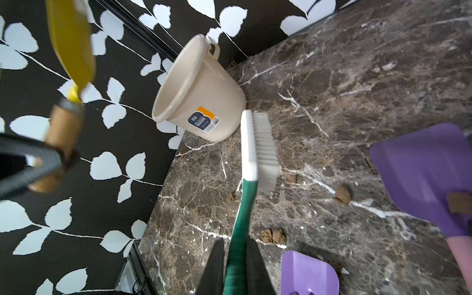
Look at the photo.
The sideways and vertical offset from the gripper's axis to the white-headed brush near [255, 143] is 2 centimetres right and 3 centimetres up.
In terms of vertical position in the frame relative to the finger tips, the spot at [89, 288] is further down.
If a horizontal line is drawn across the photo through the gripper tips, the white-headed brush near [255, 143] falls above it.
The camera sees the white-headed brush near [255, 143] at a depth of 14 centimetres.
